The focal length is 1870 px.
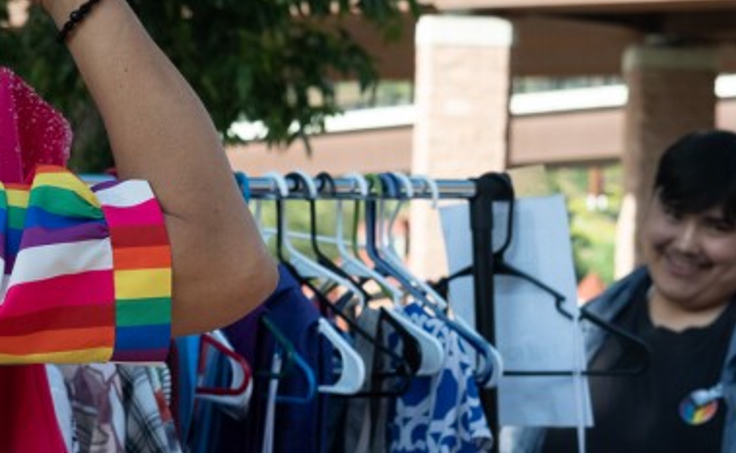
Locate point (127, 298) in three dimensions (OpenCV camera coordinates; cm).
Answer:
(-22, 6, 167)

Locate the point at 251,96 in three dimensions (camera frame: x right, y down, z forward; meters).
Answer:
(-0.41, -0.46, 6.66)

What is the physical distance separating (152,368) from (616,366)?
1655mm

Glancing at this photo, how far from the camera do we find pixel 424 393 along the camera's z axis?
312 cm

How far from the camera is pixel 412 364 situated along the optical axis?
3.10 metres

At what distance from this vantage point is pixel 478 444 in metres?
3.17

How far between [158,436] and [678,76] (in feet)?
65.2

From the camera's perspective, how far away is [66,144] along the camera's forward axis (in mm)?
2110

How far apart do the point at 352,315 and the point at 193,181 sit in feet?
4.97

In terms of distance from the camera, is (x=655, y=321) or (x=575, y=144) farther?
(x=575, y=144)

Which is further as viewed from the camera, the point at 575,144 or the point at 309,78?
the point at 575,144

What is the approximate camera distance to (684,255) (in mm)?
4100

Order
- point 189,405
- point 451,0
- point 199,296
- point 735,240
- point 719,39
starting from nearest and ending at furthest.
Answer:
point 199,296 < point 189,405 < point 735,240 < point 451,0 < point 719,39

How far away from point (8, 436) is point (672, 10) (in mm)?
18892

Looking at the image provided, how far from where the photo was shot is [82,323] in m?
1.66

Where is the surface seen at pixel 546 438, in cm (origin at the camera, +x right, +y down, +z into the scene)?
(38, 45, 402)

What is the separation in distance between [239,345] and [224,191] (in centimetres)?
135

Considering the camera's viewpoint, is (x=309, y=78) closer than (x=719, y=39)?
Yes

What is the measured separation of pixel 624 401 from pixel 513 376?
0.67 meters

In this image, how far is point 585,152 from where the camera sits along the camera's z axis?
3744 cm

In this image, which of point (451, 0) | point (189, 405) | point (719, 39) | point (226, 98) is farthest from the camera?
point (719, 39)

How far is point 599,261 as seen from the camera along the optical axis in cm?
5163

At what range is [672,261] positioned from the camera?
4.14 metres
